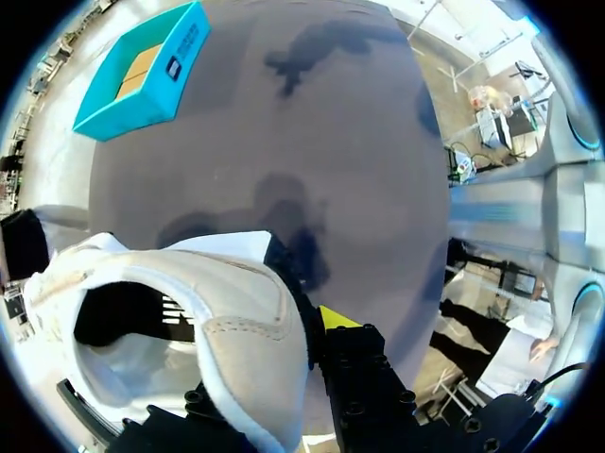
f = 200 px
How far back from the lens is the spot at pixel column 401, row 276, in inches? 15.6 in
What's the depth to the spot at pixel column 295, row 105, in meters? 0.355 m
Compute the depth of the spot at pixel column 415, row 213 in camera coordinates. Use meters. 0.388 m
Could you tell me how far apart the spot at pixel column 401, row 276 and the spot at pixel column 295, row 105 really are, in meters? 0.431 m
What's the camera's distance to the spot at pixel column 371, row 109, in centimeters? 36.6 cm
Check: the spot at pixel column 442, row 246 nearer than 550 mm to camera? Yes
